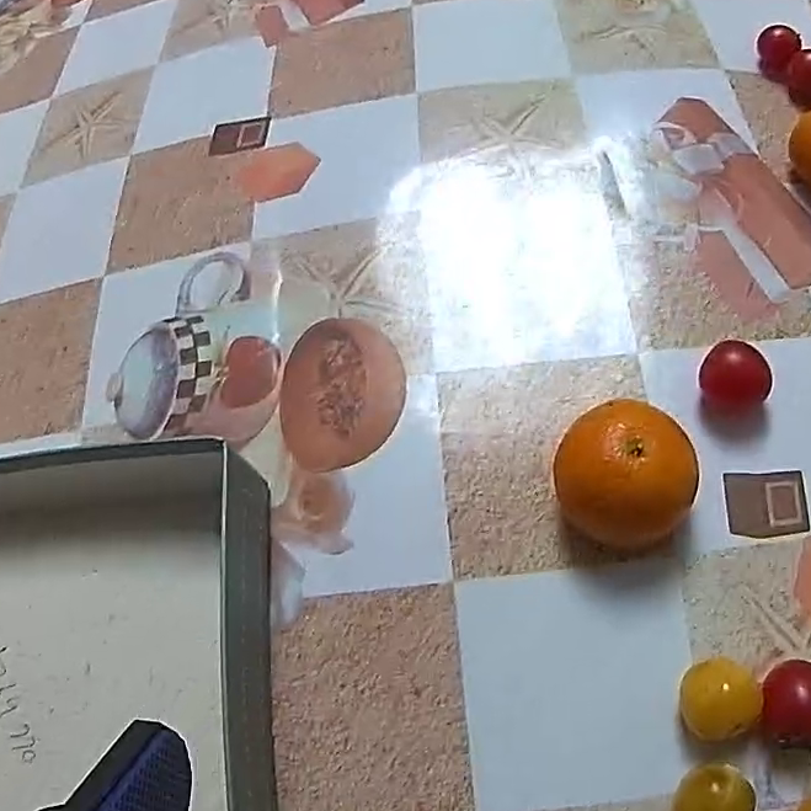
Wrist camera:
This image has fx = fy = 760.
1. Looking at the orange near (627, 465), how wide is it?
3.8 centimeters
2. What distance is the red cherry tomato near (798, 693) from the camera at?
18.3 centimeters
